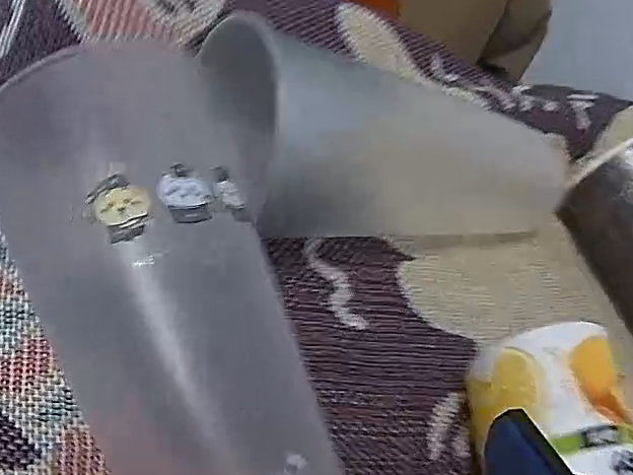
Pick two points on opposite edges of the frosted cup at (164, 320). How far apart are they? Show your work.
Physical span ≈ 6.7 cm
Opposite edges: (61, 367), (271, 272)
Apparent span = √((271 - 61)² + (367 - 272)²) = 230 px
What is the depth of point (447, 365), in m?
0.260
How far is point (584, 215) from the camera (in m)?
0.321
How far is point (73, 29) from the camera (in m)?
0.269
